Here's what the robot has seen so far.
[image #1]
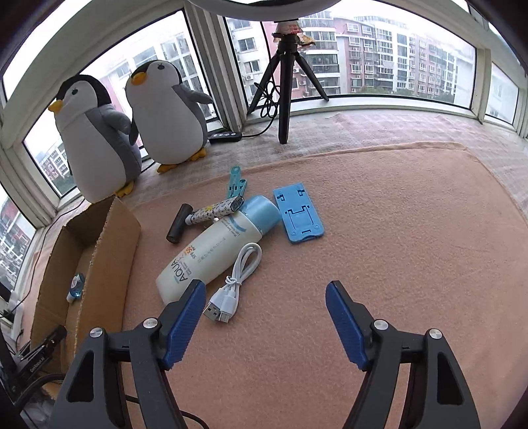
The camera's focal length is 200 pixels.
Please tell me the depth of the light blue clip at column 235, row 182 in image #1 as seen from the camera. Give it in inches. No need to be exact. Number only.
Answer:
10
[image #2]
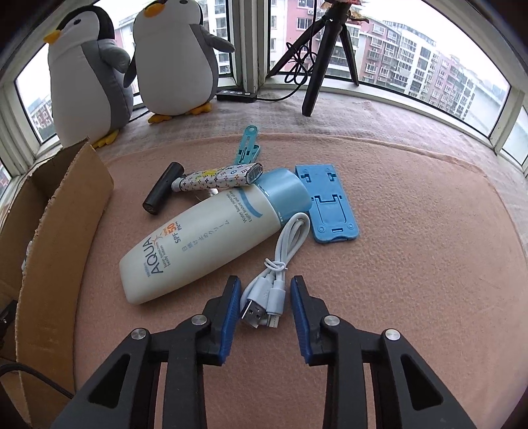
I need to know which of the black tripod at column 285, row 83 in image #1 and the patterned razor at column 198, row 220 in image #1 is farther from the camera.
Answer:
black tripod
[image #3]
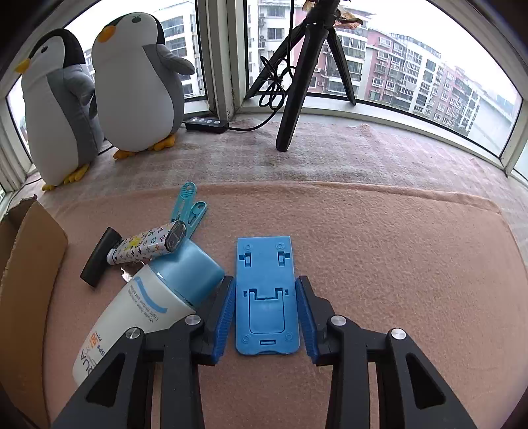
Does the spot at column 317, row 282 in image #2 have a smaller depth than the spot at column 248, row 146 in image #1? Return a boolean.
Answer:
true
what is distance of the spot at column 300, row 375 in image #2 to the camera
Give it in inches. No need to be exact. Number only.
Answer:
4
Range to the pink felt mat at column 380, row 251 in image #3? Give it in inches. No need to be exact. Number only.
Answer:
6
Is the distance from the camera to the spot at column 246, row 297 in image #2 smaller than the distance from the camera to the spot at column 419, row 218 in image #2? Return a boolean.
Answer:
true
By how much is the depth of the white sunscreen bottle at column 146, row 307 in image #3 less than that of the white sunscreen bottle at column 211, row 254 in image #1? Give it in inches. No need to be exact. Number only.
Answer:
4
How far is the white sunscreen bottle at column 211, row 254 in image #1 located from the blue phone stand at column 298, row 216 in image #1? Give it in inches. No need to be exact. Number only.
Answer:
4
